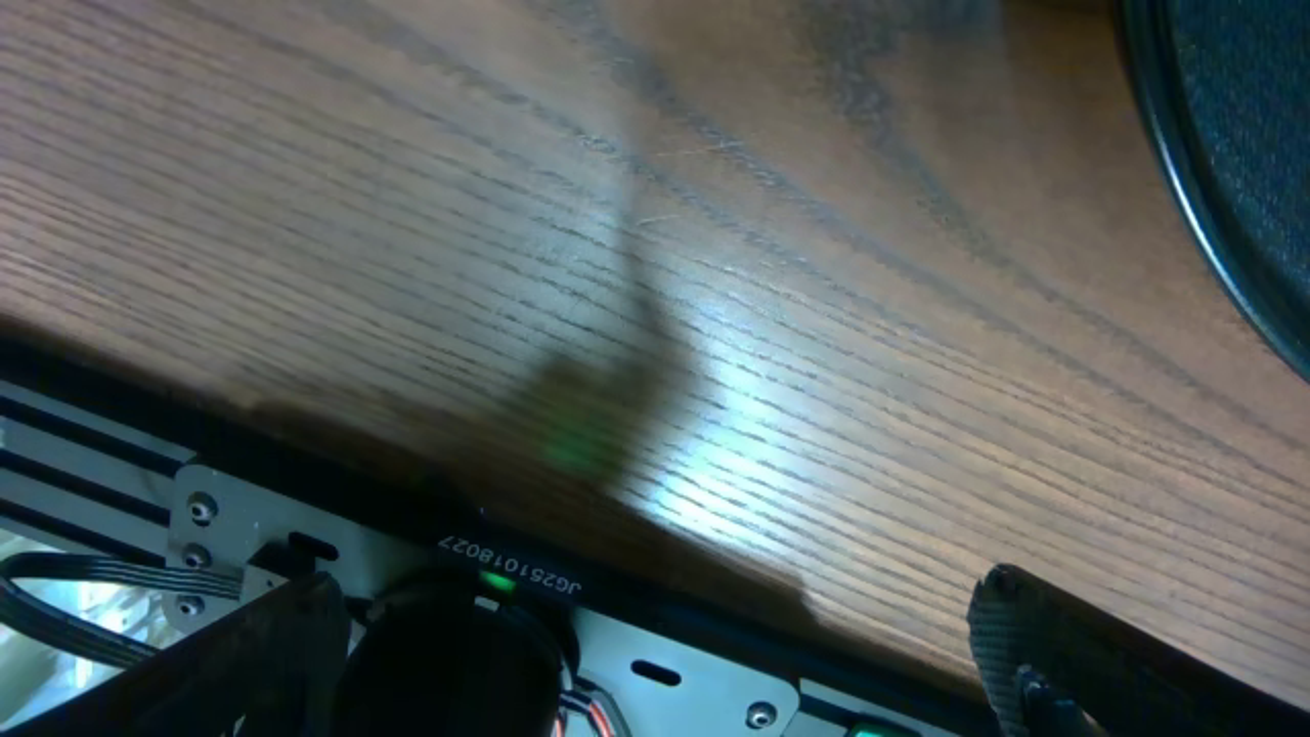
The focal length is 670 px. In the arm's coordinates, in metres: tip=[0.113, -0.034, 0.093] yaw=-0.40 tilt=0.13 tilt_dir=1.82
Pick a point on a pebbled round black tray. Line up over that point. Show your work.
Pebbled round black tray: at (1216, 60)
Spot straight below the gripper: (686, 359)
Offset right in the picture ~ 0.122 m
Offset up in the picture ~ 0.080 m
Picture right, in the arm's axes = (cos(yaw), sin(yaw)) = (cos(-0.40), sin(-0.40)) = (0.921, -0.389)
Picture up, in the arm's axes = (-sin(yaw), cos(yaw)) = (0.389, 0.921)
Move = offset right * picture right + offset up * picture up = 0.122 * (0.921, -0.389) + 0.080 * (0.389, 0.921) = (0.143, 0.026) m
Target = tip + move = (0.113, -0.034) + (0.143, 0.026) = (0.256, -0.008) m
Distance to move = sqrt(0.143**2 + 0.026**2) = 0.145 m
Lined up to begin with (within 0.02 m)? 0.145 >= 0.02, so no
